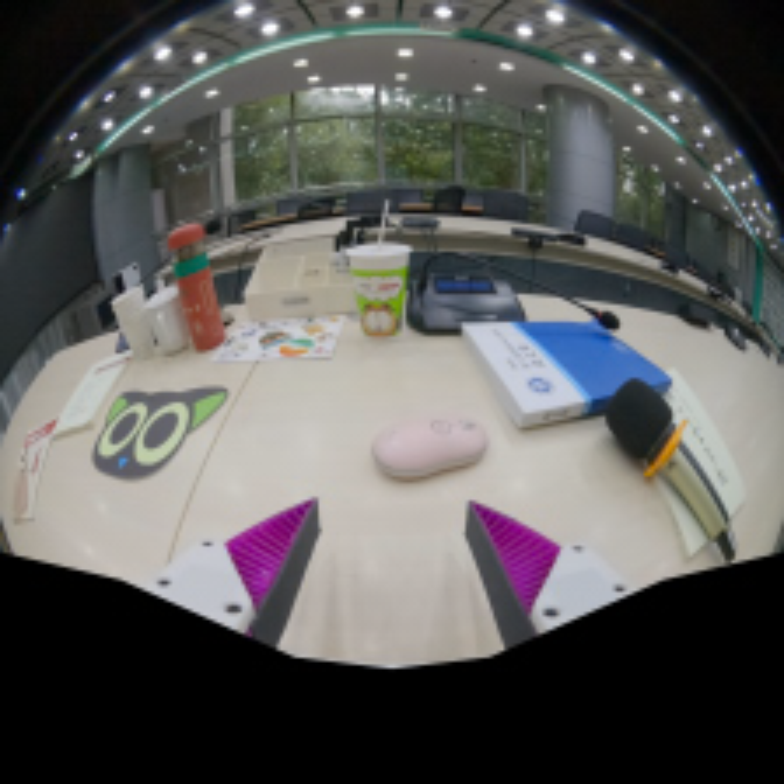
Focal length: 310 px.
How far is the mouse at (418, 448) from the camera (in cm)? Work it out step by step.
Real size ≈ 9.9 cm
Endpoints: (372, 448), (484, 448)
Size in the image = 484 − 372 = 112 px
Depth = focal length × real size ÷ size in the image = 310 × 9.9 ÷ 112 = 27.4 cm
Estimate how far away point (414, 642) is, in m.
0.147
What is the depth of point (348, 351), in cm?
43.3
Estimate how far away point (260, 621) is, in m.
0.064
